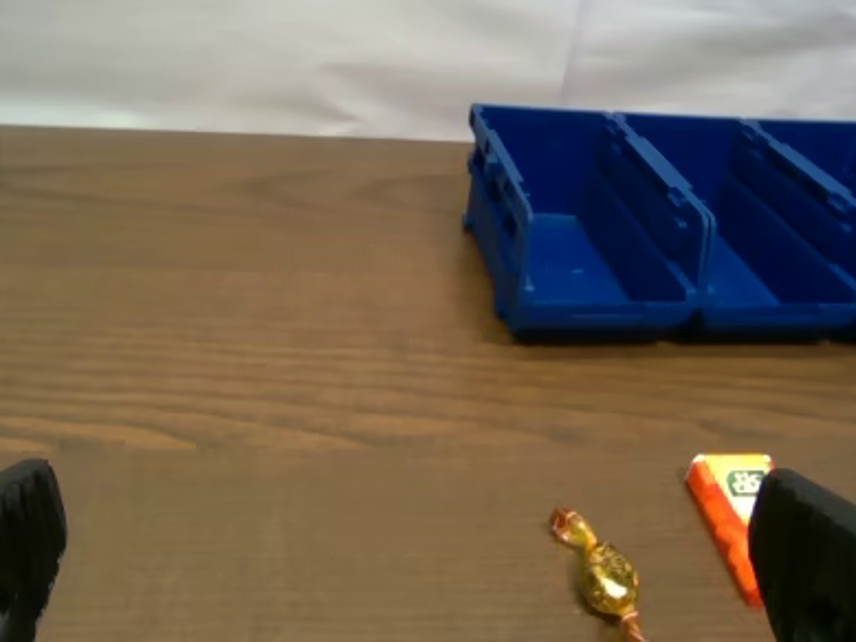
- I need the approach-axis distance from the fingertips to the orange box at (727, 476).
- Approx. 16.7 centimeters
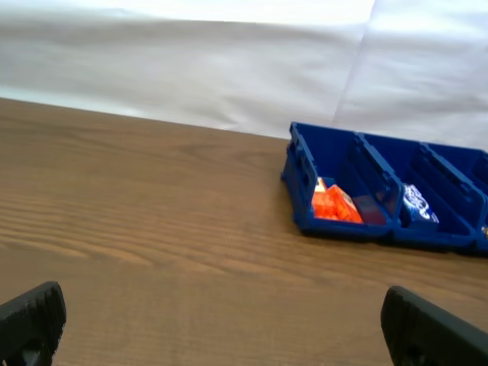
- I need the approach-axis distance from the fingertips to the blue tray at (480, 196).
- Approx. 26.4 centimeters
